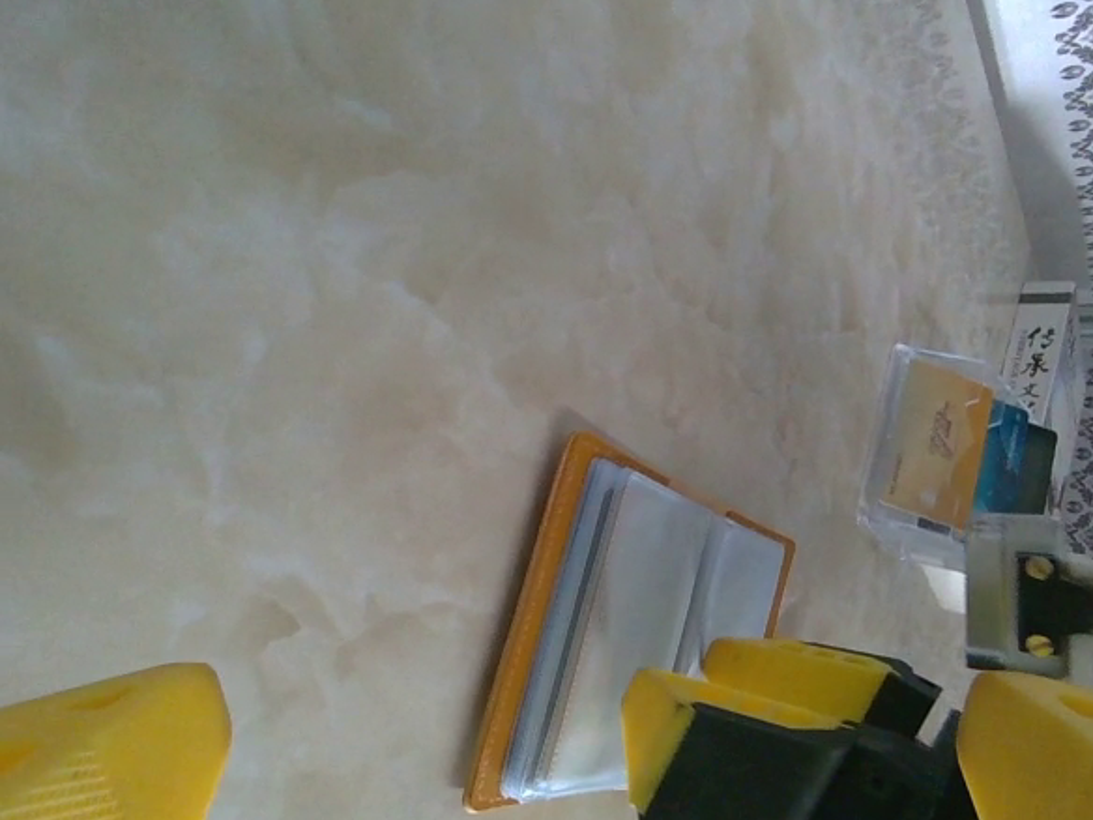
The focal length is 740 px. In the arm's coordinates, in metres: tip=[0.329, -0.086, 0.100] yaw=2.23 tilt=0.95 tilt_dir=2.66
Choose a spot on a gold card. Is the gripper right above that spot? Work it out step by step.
Gold card: at (942, 420)
Spot straight below the gripper: (255, 578)
Error right in the picture ≈ 0.375 m
Error up in the picture ≈ 0.011 m
Picture right, in the arm's axes = (cos(yaw), sin(yaw)) = (cos(2.23), sin(2.23)) = (-0.612, 0.790)
Picture up, in the arm's axes = (-sin(yaw), cos(yaw)) = (-0.790, -0.612)
Move = error right × picture right + error up × picture up = 0.375 × (-0.612, 0.790) + 0.011 × (-0.790, -0.612) = (-0.238, 0.290) m
Target = tip + move = (0.329, -0.086) + (-0.238, 0.290) = (0.091, 0.204) m
Length of the move = √((-0.238)² + 0.290²) = 0.375 m
Lined up (within 0.02 m)? 0.375 ≥ 0.02, so no
